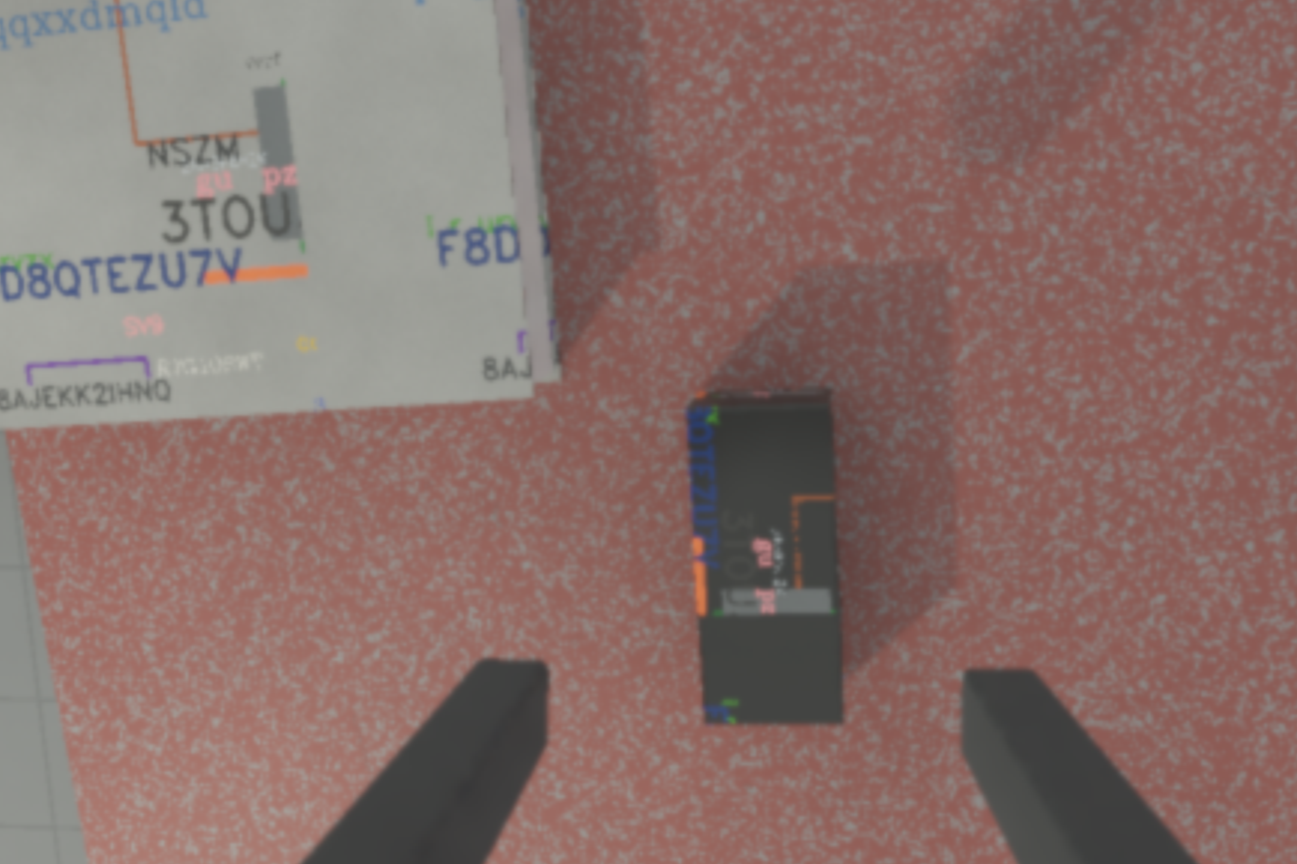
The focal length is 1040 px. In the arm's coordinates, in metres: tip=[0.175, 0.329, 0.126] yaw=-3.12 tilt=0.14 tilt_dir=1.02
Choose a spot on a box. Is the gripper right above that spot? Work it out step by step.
Box: pixel (766, 557)
Spot straight below the gripper: (771, 608)
Error right in the image ≈ -0.001 m
Error up in the image ≈ 0.011 m
Image right, in the arm's axes = (cos(yaw), sin(yaw)) = (cos(-3.12), sin(-3.12)) = (-1.000, -0.022)
Image up, in the arm's axes = (-sin(yaw), cos(yaw)) = (0.022, -1.000)
Move = error right × image right + error up × image up = -0.001 × (-1.000, -0.022) + 0.011 × (0.022, -1.000) = (0.001, -0.011) m
New position = tip + move = (0.175, 0.329) + (0.001, -0.011) = (0.176, 0.318) m
Distance to move = √(0.001² + (-0.011)²) = 0.011 m
Lined up (within 0.02 m)? 0.011 < 0.02, so yes
